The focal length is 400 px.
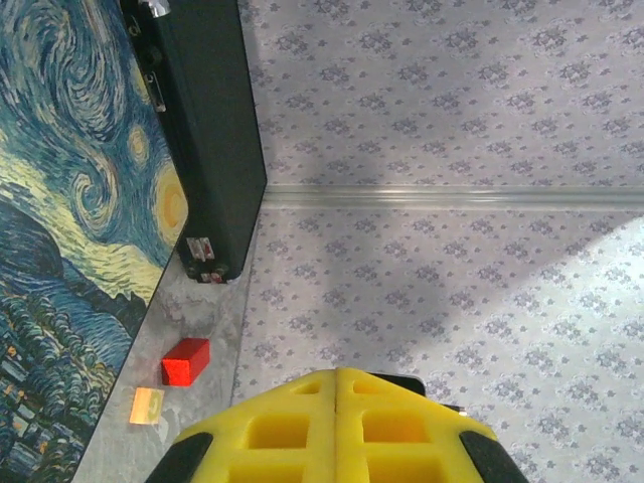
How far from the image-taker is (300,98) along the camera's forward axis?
0.703 meters

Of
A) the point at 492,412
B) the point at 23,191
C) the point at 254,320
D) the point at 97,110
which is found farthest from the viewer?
the point at 254,320

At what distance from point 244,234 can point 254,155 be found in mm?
115

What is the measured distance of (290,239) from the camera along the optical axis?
0.892m

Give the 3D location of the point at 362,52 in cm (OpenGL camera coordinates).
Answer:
(5.7, 30.0, -62.2)

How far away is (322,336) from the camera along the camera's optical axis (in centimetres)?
78.2

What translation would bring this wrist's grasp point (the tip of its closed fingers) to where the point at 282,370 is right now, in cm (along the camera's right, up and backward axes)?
(-8.7, -21.0, -65.9)

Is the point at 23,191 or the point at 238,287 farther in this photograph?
the point at 238,287

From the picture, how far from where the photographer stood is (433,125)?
747mm

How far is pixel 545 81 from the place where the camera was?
2.140 ft

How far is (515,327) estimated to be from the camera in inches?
30.35

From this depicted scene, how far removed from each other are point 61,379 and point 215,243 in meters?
0.264

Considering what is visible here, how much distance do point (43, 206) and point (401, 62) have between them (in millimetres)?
609

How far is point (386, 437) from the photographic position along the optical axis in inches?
2.82

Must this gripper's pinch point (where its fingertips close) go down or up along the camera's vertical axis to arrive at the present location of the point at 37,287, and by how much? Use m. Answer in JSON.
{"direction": "up", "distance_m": 0.019}

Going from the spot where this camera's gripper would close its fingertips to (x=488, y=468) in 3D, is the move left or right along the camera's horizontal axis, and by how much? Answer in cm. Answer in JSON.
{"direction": "right", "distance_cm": 2.1}

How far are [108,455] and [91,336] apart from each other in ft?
0.706

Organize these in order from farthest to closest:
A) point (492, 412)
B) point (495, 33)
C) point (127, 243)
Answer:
point (492, 412)
point (495, 33)
point (127, 243)

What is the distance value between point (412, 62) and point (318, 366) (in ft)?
1.844

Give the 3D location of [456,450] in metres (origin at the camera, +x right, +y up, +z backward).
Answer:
(0.019, -0.031, -0.058)

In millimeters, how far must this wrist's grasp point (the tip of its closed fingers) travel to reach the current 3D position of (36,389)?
116

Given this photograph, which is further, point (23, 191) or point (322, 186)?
point (322, 186)

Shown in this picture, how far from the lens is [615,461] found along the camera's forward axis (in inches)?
25.67

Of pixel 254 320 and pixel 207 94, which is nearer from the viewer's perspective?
pixel 207 94

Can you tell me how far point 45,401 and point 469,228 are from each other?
2.817 ft

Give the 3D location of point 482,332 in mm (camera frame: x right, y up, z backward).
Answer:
(305, -177, -770)

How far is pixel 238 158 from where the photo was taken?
1.474 ft
